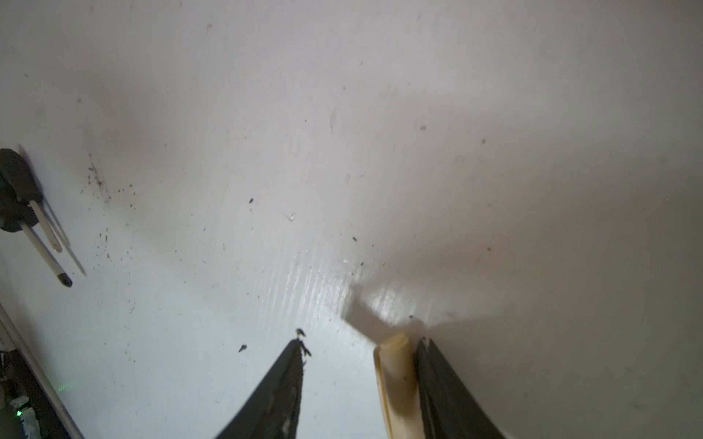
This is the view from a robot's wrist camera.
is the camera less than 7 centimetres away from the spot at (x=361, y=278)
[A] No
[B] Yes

A

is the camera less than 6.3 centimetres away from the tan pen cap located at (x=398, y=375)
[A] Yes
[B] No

B

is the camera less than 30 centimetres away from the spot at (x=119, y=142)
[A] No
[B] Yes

B

